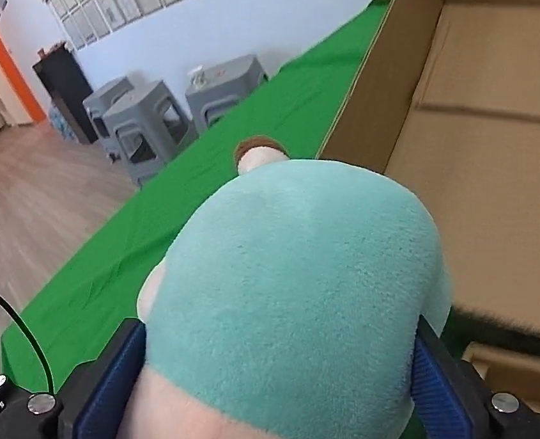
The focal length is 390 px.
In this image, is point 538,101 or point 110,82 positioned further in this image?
point 110,82

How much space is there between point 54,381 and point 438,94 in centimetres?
46.0

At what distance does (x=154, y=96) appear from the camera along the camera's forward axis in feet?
6.431

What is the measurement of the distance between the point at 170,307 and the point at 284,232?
0.036 metres

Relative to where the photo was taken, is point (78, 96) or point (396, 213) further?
point (78, 96)

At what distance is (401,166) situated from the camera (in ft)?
0.967

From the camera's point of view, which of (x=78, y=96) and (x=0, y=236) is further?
(x=78, y=96)

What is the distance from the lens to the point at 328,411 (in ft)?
0.281

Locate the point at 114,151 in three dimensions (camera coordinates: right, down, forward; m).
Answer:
(-1.216, -0.523, 2.846)

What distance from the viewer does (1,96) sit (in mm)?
5019

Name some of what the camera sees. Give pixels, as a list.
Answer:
- small brown cardboard insert box (528, 388)

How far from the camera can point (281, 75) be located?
674 millimetres

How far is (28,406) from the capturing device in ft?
0.232

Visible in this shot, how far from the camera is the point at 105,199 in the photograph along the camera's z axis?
2.401 metres

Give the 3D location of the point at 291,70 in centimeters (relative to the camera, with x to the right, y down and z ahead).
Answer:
(4.0, -27.3, 67.9)

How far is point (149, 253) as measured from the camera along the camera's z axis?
42.2 cm

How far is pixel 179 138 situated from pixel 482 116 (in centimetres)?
190.8

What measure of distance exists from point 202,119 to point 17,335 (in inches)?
55.54
